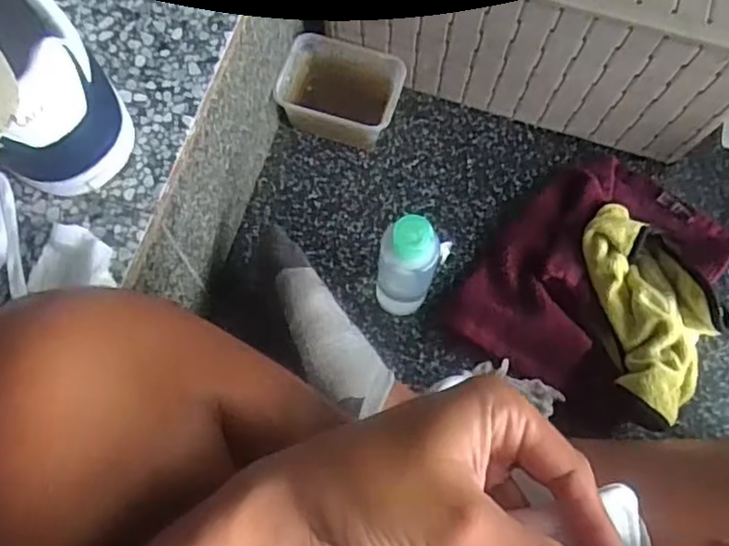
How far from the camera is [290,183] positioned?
2.065 ft

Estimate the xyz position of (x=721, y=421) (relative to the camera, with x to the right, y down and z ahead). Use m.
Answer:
(0.301, 0.126, 0.573)

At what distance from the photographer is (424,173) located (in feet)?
2.097

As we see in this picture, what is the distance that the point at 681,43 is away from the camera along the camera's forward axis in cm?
49.8

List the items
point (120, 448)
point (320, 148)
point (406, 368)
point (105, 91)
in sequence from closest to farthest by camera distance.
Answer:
1. point (120, 448)
2. point (105, 91)
3. point (406, 368)
4. point (320, 148)

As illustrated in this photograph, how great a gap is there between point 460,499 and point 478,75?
45.1 centimetres

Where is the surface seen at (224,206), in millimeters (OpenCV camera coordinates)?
(-115, -55, 557)

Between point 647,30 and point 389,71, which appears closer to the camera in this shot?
point 647,30

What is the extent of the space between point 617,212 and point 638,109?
91 mm

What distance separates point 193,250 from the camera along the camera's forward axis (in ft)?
1.684

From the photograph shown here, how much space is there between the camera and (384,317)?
0.591 m

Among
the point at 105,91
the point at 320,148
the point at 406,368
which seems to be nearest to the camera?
the point at 105,91

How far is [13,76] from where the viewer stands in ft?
1.102

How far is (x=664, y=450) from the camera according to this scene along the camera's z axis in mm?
477

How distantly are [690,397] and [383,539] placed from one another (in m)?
0.410

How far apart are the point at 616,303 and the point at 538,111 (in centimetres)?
19.4

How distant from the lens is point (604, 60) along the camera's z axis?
0.538 meters

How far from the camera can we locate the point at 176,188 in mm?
451

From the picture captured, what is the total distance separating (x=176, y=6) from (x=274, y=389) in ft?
0.953

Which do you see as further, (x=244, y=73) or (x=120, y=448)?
(x=244, y=73)

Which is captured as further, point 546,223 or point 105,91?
point 546,223

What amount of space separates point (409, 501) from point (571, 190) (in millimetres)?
437

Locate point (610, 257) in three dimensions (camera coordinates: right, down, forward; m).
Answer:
(0.206, -0.013, 0.568)
